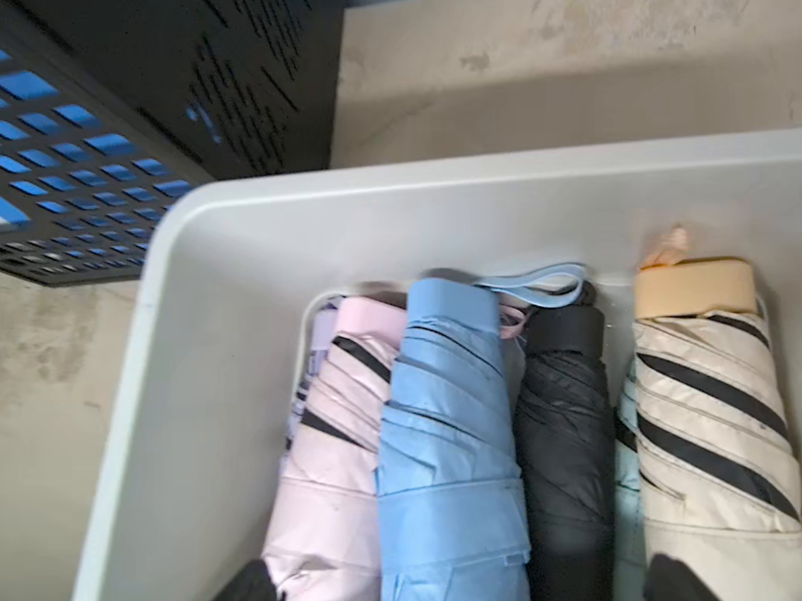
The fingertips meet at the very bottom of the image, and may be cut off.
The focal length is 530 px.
Question: nearest to the jaws — the storage box near column 800, row 200 or the black perforated file holder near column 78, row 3?
Answer: the storage box

